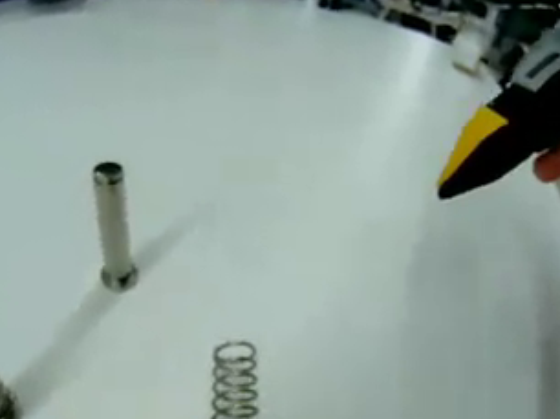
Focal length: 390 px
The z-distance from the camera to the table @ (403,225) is 24 centimeters.
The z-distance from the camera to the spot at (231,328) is 15 centimeters.
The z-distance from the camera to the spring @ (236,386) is 13 centimeters.
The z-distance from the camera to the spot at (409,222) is 24 centimeters.
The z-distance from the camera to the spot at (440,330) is 17 centimeters.
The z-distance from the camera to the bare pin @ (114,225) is 14 centimeters.
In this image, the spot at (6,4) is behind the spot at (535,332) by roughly 134 centimeters.
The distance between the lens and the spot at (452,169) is 16 centimeters.
